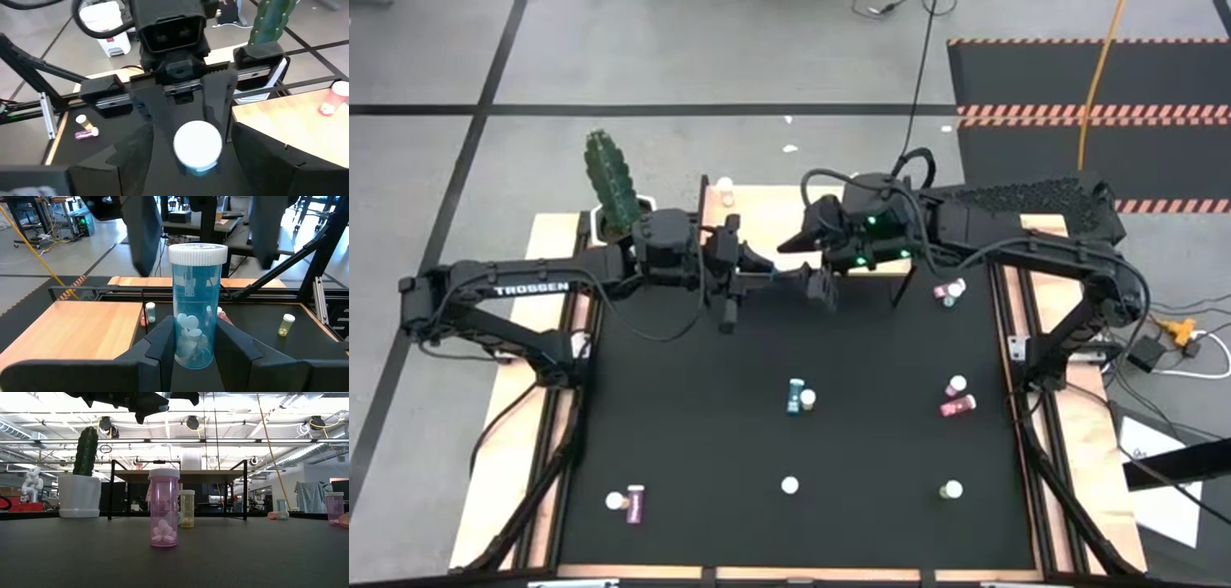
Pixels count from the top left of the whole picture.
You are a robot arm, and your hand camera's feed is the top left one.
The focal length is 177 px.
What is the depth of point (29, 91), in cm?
216.5
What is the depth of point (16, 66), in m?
0.48
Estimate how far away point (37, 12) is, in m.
3.95
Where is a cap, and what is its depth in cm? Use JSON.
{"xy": [197, 143], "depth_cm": 10.2}
